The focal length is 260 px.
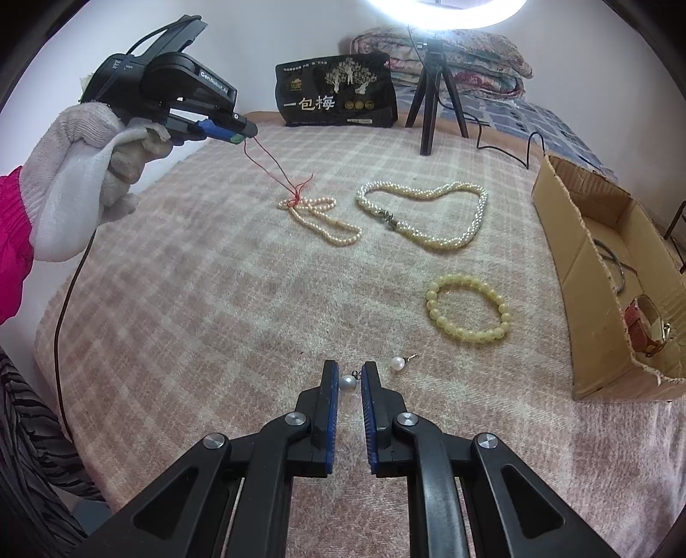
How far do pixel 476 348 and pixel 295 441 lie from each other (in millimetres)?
136

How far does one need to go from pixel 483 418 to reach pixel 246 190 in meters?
0.342

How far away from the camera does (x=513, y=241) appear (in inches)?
8.30

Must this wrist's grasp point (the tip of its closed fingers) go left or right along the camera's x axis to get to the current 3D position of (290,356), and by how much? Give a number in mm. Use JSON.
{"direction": "left", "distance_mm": 37}

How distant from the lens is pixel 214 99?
148 millimetres

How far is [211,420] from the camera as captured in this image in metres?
0.145

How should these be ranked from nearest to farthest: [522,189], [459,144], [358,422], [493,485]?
[493,485], [358,422], [522,189], [459,144]

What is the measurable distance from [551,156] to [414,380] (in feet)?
0.965

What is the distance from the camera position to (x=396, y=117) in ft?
1.412

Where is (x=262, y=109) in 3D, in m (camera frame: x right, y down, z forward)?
(-0.239, -0.544, 0.593)

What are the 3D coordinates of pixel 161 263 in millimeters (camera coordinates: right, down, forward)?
(-206, -39, 242)

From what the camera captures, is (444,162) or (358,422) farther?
(444,162)

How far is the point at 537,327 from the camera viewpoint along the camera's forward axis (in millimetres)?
158

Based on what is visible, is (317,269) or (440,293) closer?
(440,293)

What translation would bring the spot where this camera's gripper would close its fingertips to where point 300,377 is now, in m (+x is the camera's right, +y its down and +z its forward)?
(-0.029, 0.014, 0.030)

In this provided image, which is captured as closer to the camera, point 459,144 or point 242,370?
point 242,370

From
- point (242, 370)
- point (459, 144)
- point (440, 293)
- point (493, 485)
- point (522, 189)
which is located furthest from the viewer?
point (459, 144)

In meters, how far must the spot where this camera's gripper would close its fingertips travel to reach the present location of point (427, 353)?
0.060

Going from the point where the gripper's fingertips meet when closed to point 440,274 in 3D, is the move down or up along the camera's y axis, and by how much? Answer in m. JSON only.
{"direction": "up", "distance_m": 0.055}

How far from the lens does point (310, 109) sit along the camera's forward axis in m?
0.418

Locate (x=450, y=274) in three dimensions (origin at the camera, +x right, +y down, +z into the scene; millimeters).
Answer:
(79, -17, 187)

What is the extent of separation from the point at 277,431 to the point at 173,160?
60.8 centimetres

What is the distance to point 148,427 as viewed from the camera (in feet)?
0.464

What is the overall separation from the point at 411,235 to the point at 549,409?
0.177 metres

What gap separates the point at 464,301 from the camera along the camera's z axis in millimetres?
179

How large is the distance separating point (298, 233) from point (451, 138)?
335 millimetres

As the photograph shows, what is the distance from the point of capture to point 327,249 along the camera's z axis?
22.2 centimetres
